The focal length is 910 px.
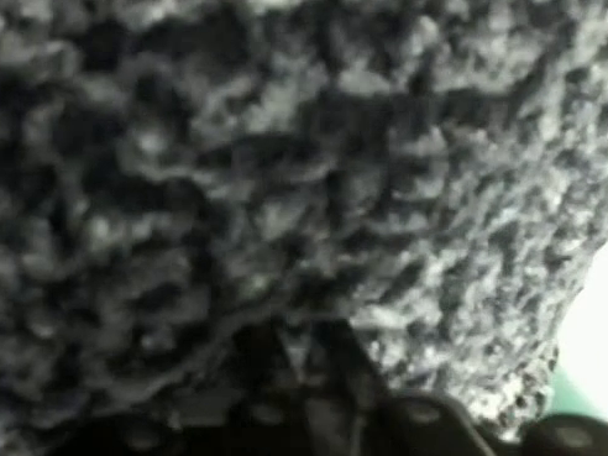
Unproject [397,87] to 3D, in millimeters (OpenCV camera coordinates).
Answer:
(13, -21, 144)

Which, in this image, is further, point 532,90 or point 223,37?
point 532,90

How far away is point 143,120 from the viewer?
124mm

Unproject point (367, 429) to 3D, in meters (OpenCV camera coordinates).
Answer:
(0.008, 0.028, 0.130)

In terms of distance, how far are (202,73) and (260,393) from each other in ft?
0.154

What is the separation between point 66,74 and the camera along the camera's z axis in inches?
4.68

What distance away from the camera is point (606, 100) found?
18.6 centimetres

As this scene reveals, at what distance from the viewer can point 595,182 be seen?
203 mm

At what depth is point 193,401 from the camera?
0.489 ft

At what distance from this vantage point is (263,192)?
0.452 feet

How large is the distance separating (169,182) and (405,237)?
50 mm

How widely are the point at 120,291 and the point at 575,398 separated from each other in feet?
0.932

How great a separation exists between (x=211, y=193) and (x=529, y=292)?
99 mm

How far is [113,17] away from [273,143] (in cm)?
3.0

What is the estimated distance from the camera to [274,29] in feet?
0.422

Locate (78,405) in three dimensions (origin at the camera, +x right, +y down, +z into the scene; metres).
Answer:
(-0.035, 0.028, 0.137)

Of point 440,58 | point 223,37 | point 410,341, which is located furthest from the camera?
point 410,341

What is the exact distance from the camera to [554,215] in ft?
0.648

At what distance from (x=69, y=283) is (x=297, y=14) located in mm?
50

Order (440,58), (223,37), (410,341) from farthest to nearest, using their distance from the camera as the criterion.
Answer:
1. (410,341)
2. (440,58)
3. (223,37)

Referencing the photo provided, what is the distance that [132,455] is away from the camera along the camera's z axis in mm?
112

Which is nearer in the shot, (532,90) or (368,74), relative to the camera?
(368,74)

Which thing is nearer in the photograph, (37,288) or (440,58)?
(37,288)
